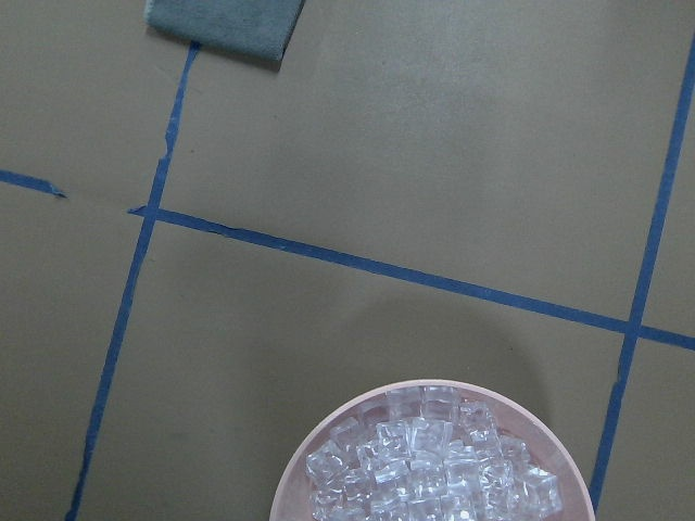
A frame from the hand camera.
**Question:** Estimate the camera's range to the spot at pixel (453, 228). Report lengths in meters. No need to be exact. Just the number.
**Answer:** 0.41

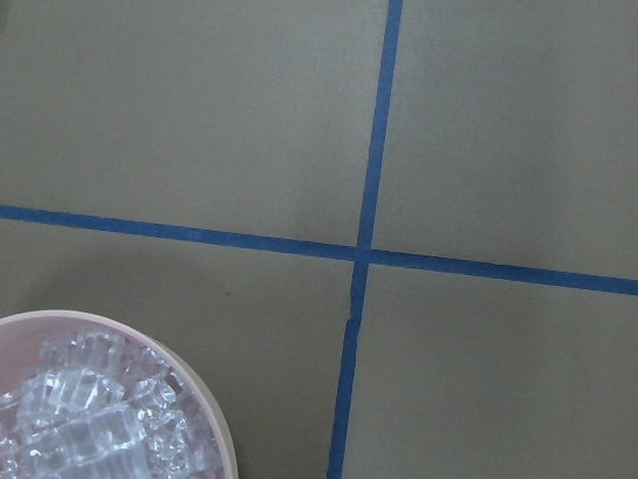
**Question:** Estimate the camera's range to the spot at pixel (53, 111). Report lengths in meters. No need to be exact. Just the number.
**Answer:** 0.42

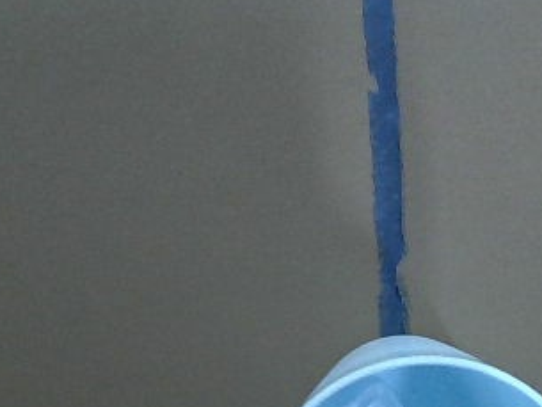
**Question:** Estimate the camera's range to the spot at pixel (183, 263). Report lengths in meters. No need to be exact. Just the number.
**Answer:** 0.26

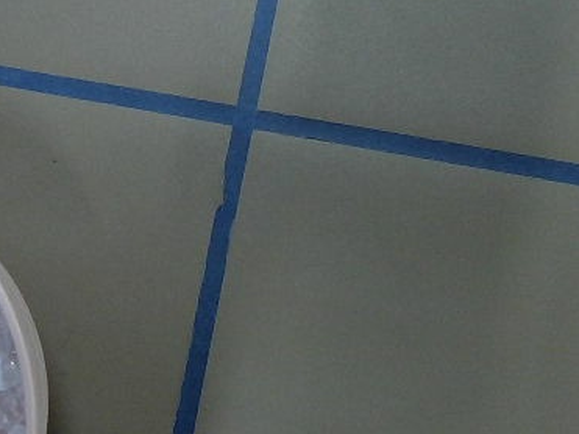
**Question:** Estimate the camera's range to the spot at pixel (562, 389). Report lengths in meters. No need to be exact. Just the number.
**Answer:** 0.35

